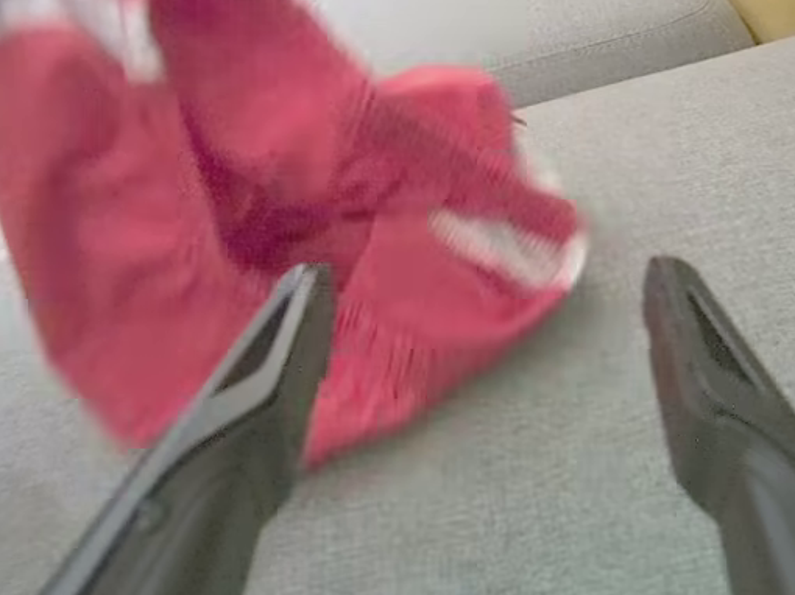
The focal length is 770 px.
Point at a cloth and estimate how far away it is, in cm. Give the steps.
Pixel: (203, 156)
Edge pixels: (121, 437), (316, 22)
Size in the image = √((316 − 121)² + (437 − 22)²) = 459 px
Physical size ≈ 14.7 cm
Depth = focal length × physical size ÷ size in the image = 770 × 14.7 ÷ 459 = 24.7 cm
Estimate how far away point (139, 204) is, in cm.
24.1
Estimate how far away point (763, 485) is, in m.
0.07
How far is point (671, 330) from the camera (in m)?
0.10
